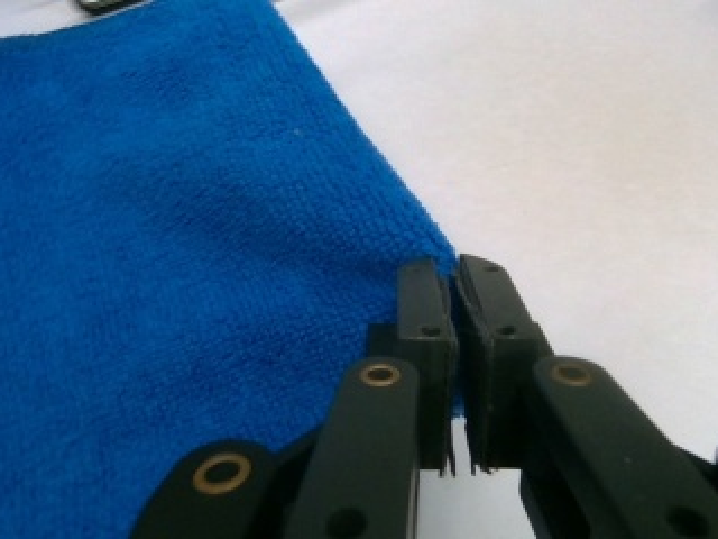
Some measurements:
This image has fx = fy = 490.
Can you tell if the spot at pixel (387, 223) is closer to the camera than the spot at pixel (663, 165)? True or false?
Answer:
True.
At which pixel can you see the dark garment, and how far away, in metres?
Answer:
I don't see any dark garment in this image.
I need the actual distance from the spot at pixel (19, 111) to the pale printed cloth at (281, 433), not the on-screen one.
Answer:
I don't see the pale printed cloth anywhere in the frame.
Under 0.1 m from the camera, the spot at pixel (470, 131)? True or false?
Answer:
False.
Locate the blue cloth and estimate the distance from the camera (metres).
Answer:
(146, 279), 0.14 m
